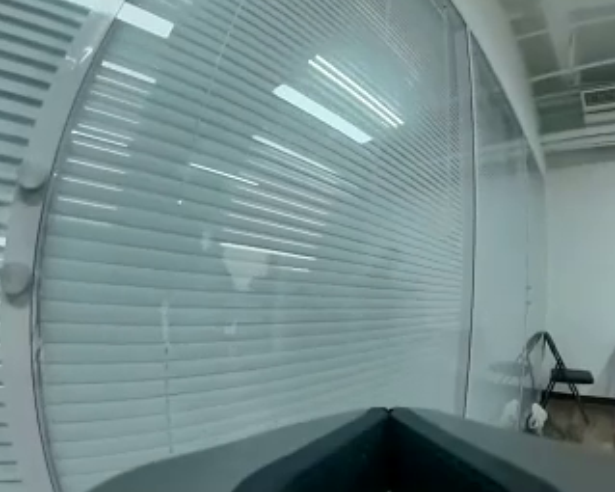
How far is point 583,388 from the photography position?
178.4 cm

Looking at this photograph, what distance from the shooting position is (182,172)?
15.24 inches

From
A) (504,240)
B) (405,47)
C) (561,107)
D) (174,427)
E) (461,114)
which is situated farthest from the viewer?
(561,107)

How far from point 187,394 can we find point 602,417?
10.089ft

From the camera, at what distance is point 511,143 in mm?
1442

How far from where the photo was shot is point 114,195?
0.335m

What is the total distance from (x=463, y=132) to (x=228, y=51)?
34.69 inches

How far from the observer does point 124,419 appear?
0.315m

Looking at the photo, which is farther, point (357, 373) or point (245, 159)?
point (357, 373)

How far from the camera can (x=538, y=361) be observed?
1.838 meters

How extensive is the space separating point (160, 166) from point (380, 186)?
0.446m

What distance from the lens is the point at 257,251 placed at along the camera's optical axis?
0.451m

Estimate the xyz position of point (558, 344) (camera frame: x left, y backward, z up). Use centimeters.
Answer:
(-236.6, -204.6, -95.9)

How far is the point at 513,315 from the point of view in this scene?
1303 mm

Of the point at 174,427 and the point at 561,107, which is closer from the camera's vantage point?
the point at 174,427

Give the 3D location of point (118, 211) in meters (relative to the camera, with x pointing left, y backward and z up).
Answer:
(0.228, -0.338, 0.042)

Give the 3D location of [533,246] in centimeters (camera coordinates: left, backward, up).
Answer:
(-159.7, -168.4, 1.6)

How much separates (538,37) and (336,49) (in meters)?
2.546

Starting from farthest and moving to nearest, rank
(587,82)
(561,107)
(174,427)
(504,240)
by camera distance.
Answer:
(561,107) → (587,82) → (504,240) → (174,427)

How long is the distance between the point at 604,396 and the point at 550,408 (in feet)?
1.953

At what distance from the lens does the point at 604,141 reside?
170.2 cm

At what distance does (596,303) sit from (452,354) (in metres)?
2.410

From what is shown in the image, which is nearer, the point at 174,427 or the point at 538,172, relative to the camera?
the point at 174,427
